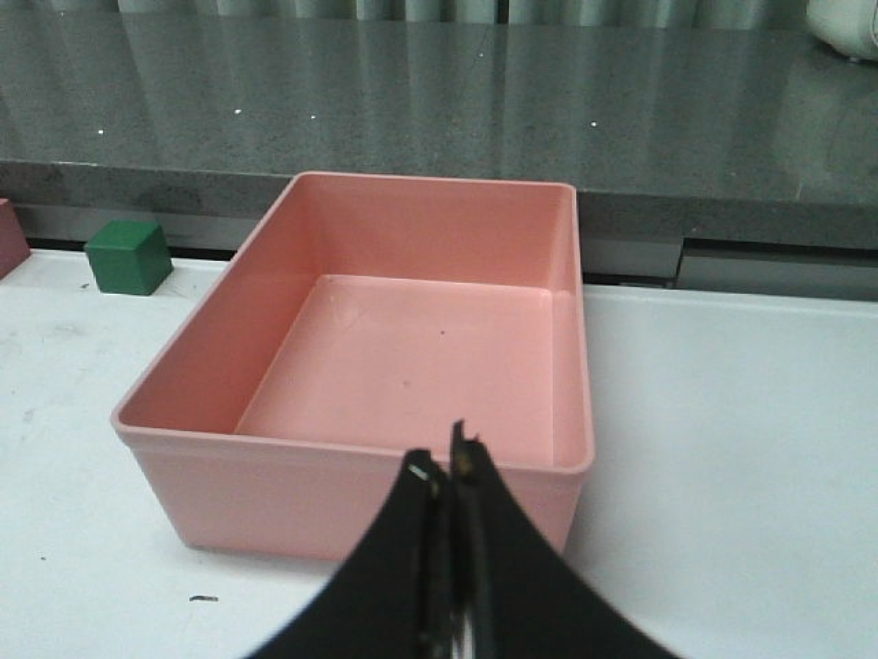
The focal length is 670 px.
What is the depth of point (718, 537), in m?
0.40
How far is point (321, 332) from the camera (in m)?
0.55
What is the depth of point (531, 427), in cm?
46.6
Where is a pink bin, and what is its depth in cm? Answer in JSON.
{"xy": [391, 308], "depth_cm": 58.2}
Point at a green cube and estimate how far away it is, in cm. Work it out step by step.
Position in the image: (129, 260)
Endpoints: (117, 219), (140, 294)
Apparent size = sqrt((140 - 117)^2 + (294 - 219)^2) = 78 px
True size: about 7.4 cm
Depth = focal length * true size / apparent size = 670 * 7.4 / 78 = 63.6 cm
